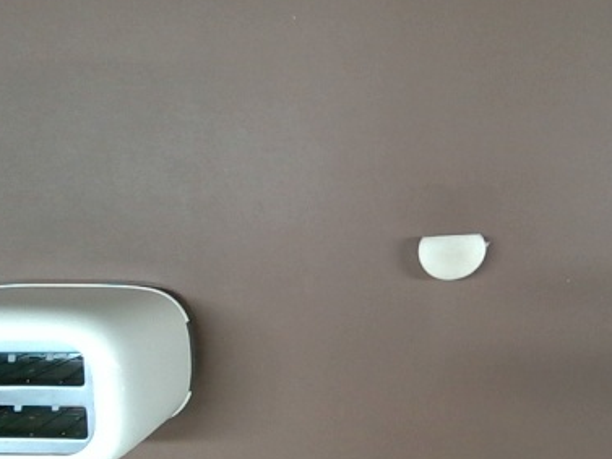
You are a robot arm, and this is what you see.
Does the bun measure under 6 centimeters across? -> yes
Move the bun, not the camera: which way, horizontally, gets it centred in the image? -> left
